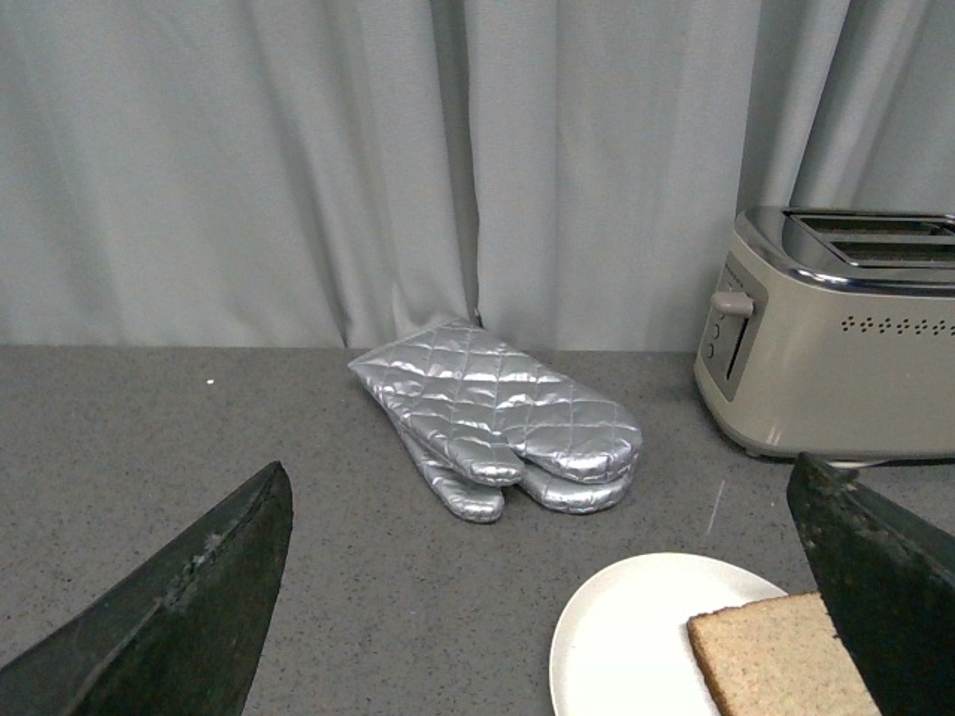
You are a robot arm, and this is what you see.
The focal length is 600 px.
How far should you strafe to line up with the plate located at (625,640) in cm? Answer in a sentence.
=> Measured left/right from the fingertips, the plate located at (625,640) sits 8.5 cm right.
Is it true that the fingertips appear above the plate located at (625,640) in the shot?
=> Yes.
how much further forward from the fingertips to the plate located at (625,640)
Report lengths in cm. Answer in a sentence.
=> For the fingertips to be even with the plate located at (625,640), the arm must advance 16.0 cm.
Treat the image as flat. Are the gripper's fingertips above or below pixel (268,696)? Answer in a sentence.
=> The gripper's fingertips appear above pixel (268,696) in the image.
